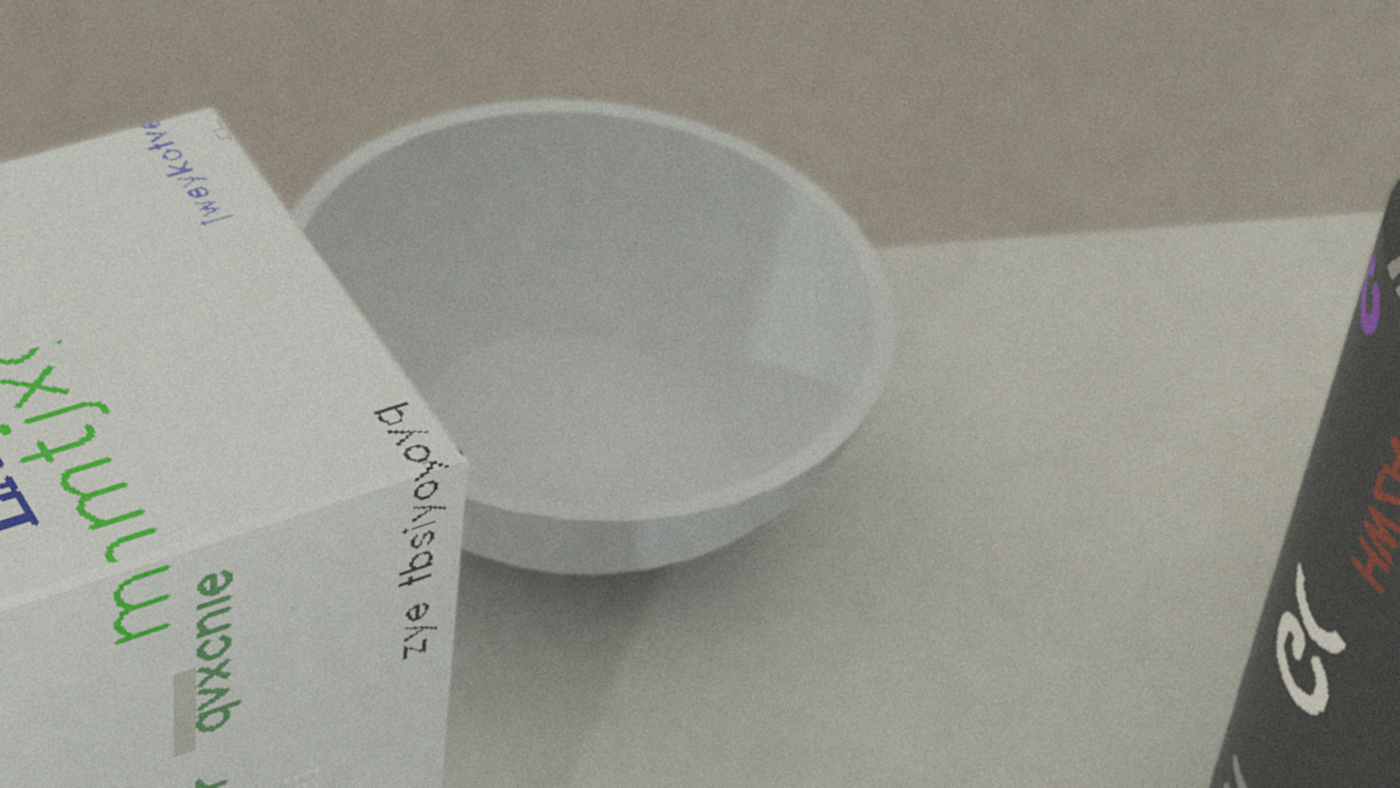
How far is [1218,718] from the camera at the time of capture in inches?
20.20

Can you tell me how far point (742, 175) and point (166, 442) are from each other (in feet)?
0.641

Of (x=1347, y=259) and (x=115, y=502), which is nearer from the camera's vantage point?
(x=115, y=502)

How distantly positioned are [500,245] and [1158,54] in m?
0.458

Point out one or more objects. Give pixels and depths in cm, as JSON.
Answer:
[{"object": "bowl", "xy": [610, 321], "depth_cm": 55.3}]

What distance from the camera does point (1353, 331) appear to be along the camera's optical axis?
40.2 centimetres

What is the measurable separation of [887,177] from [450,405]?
0.460m

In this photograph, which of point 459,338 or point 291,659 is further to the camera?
point 459,338

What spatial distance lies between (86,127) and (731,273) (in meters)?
0.400

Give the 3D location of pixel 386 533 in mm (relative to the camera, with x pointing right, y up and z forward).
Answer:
(-33, -14, 368)

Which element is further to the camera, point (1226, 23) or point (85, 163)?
point (1226, 23)

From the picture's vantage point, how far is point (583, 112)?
21.55 inches

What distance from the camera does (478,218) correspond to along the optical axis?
55.0cm

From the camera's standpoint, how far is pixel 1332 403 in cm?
40.9

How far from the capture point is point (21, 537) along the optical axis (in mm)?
352

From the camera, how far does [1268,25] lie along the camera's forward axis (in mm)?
978

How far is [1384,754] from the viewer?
41.1 centimetres

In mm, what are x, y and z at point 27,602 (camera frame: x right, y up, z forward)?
(-66, -20, 347)
